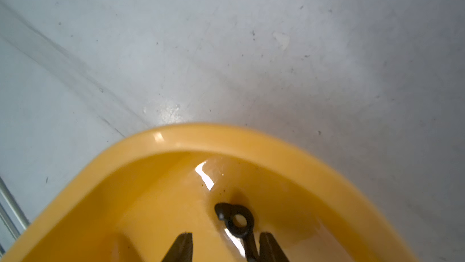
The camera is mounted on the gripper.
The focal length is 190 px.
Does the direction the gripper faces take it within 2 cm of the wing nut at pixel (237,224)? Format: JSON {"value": true}
